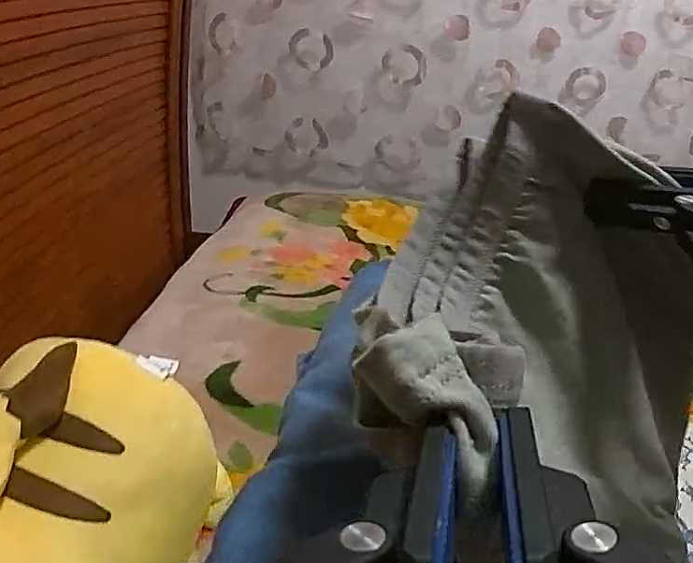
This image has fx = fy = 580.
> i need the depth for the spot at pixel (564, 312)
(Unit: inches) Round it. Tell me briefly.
The distance from the camera to the spot at pixel (564, 312) is 7 inches.
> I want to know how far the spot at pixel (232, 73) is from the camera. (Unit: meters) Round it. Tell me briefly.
From the viewpoint of this photo, the spot at pixel (232, 73) is 1.92 meters away.
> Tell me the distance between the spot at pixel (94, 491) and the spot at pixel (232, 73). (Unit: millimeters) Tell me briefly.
The spot at pixel (94, 491) and the spot at pixel (232, 73) are 1777 millimeters apart.
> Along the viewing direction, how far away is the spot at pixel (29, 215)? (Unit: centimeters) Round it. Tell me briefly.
The range from the camera to the spot at pixel (29, 215) is 66 centimeters.
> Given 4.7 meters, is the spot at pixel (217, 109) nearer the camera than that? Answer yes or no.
Yes
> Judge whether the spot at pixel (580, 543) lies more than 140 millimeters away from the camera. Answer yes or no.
No
